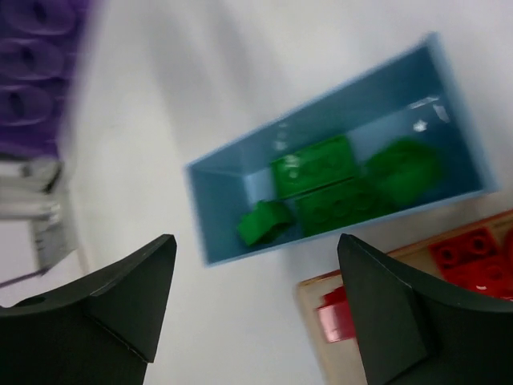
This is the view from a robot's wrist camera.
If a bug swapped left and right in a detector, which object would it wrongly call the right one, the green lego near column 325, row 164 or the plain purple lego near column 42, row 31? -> The plain purple lego.
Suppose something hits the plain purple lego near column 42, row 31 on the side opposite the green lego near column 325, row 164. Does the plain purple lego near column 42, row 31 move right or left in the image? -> Right.
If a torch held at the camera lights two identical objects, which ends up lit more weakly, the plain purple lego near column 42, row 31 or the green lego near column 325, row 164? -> The green lego.
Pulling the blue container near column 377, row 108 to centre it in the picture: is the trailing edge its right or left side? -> Right.
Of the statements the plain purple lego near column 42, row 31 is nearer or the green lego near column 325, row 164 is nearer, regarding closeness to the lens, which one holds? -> The plain purple lego is nearer.
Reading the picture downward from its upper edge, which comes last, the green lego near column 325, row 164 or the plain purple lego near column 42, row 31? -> The green lego.
